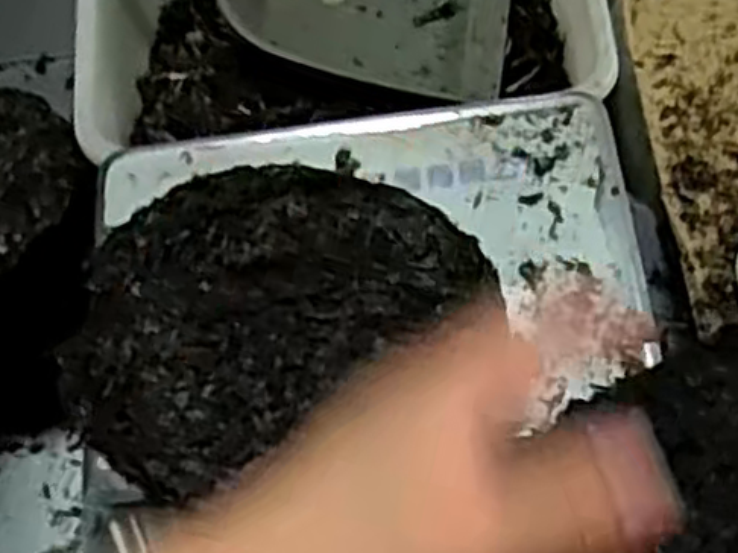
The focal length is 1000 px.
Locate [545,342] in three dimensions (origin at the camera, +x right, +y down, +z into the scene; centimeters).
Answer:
(10.2, 3.8, 56.4)

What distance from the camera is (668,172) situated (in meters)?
0.728

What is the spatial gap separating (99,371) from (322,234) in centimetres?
14.2

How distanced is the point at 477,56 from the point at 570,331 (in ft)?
1.068

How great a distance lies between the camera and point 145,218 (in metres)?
0.619

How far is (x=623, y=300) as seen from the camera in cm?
57.1

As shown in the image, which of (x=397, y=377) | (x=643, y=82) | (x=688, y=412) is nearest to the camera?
(x=397, y=377)

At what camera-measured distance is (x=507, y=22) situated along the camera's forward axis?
2.758 feet

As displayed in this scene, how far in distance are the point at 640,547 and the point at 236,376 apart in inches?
11.41

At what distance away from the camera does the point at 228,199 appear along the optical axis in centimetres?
58.6

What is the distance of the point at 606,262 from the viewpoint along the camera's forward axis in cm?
58.2

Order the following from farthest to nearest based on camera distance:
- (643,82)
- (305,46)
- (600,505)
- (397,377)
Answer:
(305,46), (643,82), (397,377), (600,505)

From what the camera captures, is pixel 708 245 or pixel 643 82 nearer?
pixel 708 245

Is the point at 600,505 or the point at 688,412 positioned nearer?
the point at 600,505

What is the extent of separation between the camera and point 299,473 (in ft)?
0.971

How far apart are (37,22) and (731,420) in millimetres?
975

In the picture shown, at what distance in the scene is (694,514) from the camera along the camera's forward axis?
1.200 feet

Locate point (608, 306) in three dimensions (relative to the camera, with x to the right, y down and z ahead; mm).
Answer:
(139, 17, 568)

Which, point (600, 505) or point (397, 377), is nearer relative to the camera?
point (600, 505)

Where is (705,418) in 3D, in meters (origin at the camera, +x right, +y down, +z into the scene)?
(0.135, 0.057, 0.386)

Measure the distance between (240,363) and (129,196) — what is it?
174 mm

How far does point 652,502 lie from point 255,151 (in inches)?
16.27

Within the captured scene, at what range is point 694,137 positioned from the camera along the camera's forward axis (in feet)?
2.434
